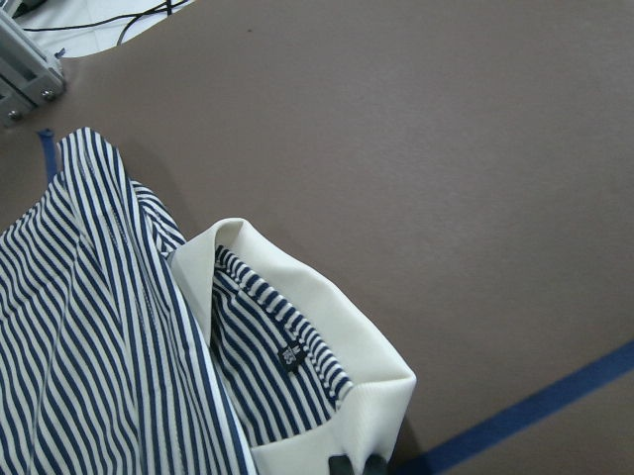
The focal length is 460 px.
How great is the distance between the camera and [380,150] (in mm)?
272

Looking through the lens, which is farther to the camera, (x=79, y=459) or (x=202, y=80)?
(x=202, y=80)

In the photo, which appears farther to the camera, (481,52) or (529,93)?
(481,52)

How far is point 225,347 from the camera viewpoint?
0.21 m

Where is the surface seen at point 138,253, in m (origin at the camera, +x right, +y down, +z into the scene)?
(-0.092, 0.009, 0.234)

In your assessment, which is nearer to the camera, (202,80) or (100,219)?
(100,219)

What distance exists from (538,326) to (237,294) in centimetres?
13.6

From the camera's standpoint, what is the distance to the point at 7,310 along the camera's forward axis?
0.27 metres

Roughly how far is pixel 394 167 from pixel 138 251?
5.80 inches

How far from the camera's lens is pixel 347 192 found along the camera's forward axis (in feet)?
0.87

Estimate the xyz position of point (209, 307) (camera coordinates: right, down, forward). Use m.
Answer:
(-0.048, 0.032, 0.204)

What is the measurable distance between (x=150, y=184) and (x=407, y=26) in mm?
207

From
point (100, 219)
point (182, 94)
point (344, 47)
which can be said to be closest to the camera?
point (100, 219)

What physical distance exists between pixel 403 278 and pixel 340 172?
7.9 centimetres

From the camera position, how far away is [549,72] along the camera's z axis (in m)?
0.26

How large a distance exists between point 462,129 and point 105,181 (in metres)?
0.21

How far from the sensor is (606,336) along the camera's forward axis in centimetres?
19.4

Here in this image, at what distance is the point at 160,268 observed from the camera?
0.715 ft

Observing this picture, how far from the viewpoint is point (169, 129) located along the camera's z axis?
0.34 meters

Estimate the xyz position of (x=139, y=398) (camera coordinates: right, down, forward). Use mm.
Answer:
(-81, 74, 208)

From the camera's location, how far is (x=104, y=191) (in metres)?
0.26

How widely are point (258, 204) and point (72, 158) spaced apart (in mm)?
117

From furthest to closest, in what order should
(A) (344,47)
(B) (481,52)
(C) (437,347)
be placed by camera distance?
(A) (344,47) > (B) (481,52) > (C) (437,347)
